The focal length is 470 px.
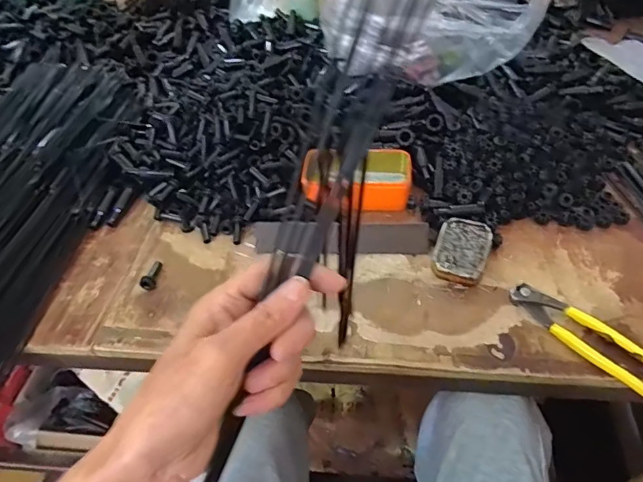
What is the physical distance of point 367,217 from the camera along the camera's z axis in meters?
0.63

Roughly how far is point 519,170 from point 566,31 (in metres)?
0.46

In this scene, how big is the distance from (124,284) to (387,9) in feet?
1.79

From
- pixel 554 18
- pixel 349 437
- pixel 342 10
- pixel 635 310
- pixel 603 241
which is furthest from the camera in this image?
pixel 349 437

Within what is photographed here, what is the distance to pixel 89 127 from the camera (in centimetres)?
69.2

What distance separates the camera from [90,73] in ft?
2.56

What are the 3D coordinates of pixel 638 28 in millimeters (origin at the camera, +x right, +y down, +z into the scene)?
(607, -407, 849)

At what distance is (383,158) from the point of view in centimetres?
62.3

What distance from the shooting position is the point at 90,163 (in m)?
0.67

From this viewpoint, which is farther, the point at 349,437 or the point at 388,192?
the point at 349,437

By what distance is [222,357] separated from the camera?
24.0cm

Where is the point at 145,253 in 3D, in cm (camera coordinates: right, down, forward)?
(-22.5, 1.6, 61.8)

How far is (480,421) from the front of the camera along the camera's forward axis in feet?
1.60

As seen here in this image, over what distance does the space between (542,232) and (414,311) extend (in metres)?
0.20

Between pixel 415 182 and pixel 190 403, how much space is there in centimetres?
46.9

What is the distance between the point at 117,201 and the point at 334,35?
0.39 metres

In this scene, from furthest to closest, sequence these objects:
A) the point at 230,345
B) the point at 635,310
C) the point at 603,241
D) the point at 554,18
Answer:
1. the point at 554,18
2. the point at 603,241
3. the point at 635,310
4. the point at 230,345

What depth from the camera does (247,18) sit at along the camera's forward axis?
0.99m

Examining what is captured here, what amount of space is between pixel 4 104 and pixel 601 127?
89.0cm

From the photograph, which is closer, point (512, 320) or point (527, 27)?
point (512, 320)

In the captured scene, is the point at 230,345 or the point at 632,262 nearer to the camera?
the point at 230,345

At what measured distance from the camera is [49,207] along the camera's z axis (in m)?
0.62

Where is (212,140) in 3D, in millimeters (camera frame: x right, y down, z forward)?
(-150, -139, 661)
